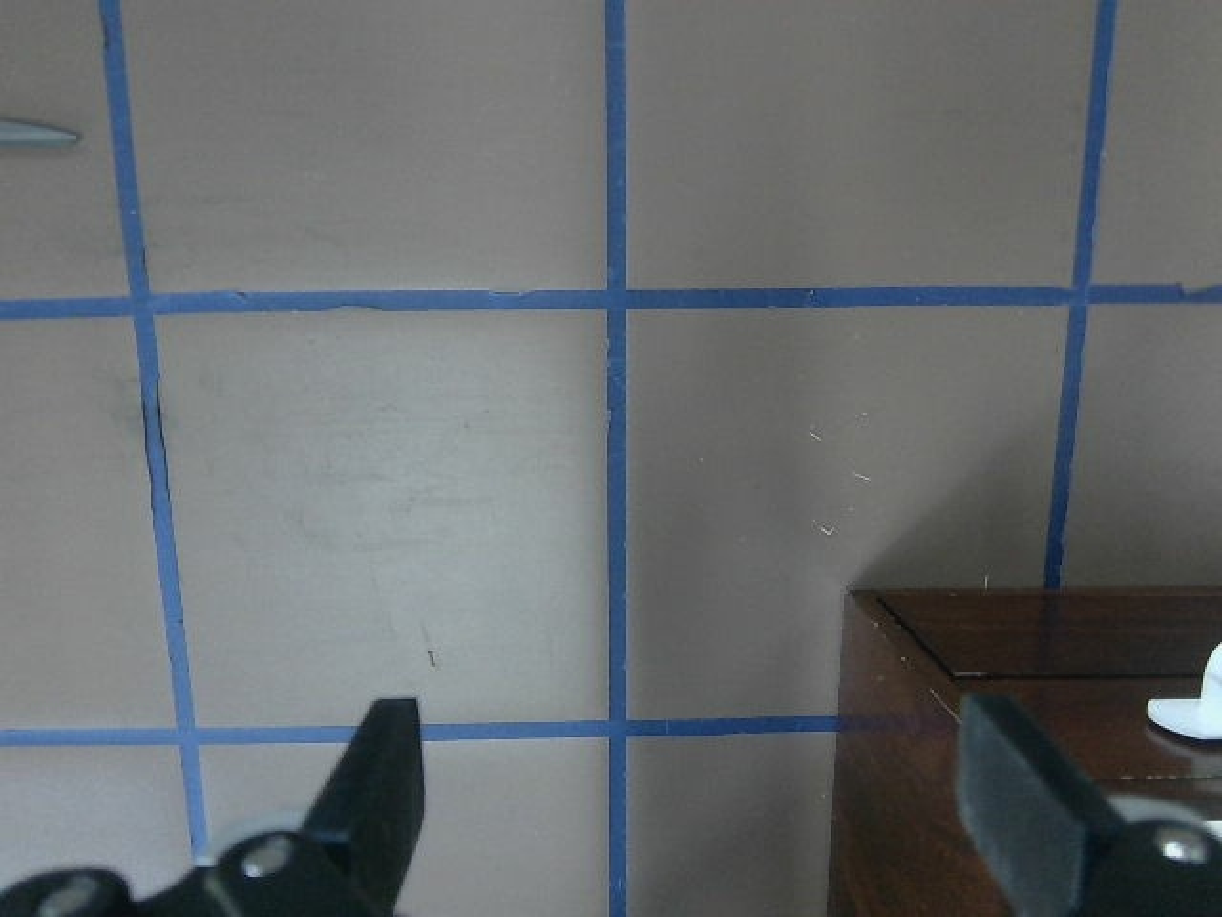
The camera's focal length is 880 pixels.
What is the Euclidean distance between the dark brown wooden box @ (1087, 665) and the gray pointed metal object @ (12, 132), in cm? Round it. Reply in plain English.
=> About 57 cm.
